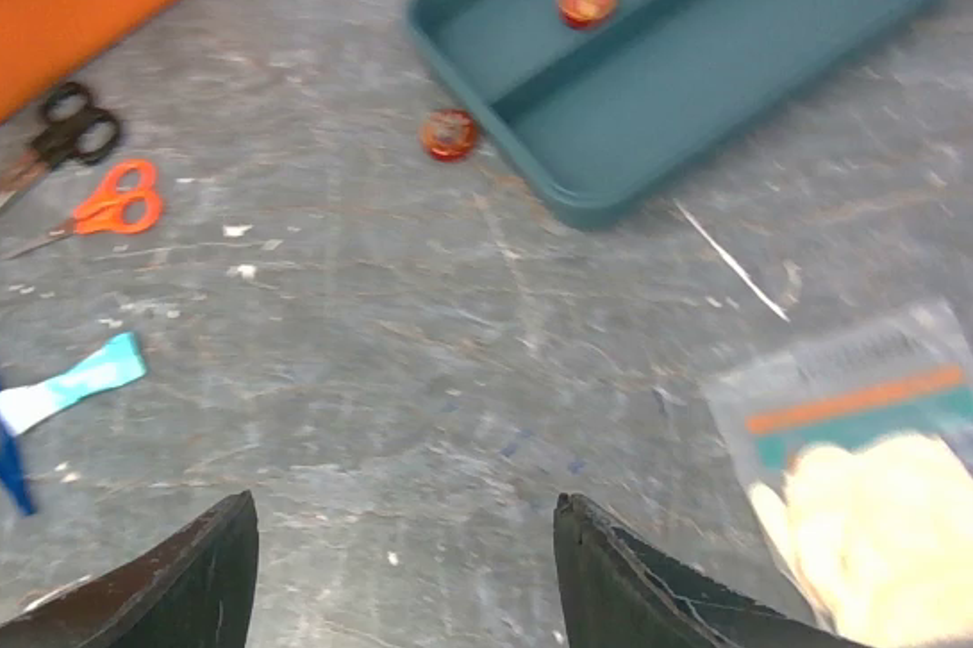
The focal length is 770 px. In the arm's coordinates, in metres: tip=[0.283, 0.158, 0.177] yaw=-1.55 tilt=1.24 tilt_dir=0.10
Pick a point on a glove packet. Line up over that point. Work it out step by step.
Glove packet: at (904, 513)
Going straight down, the gripper lands at: (500, 604)
Offset right in the image: about 0.147 m
Offset up in the image: about 0.027 m
Image right, in the arm's axes = (cos(yaw), sin(yaw)) = (cos(-1.55), sin(-1.55)) = (0.021, -1.000)
Image up, in the arm's axes = (-sin(yaw), cos(yaw)) = (1.000, 0.021)
Move = offset right * image right + offset up * image up = 0.147 * (0.021, -1.000) + 0.027 * (1.000, 0.021) = (0.030, -0.146) m
New position = tip + move = (0.283, 0.158) + (0.030, -0.146) = (0.313, 0.012) m
Length of the move = sqrt(0.030^2 + (-0.146)^2) = 0.149 m
Already lined up (within 0.02 m)? 0.149 >= 0.02, so no
